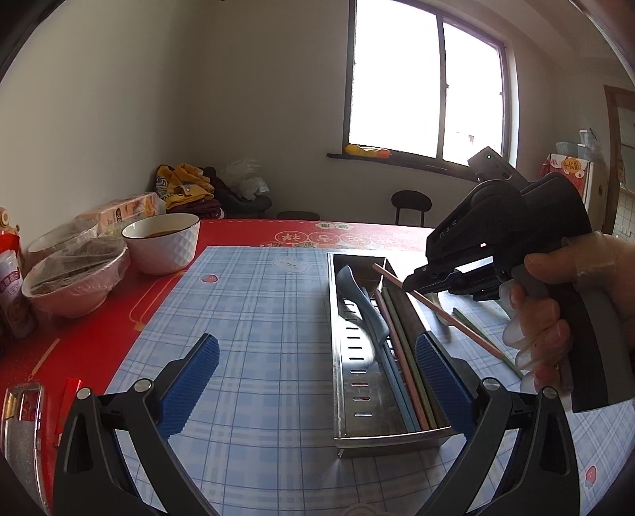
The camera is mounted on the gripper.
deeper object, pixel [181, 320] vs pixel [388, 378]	pixel [181, 320]
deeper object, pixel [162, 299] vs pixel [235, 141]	pixel [235, 141]
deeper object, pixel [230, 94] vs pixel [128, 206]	pixel [230, 94]
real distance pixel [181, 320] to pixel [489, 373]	13.9 in
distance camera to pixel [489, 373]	7.6 in
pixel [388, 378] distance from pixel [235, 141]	52.4 in
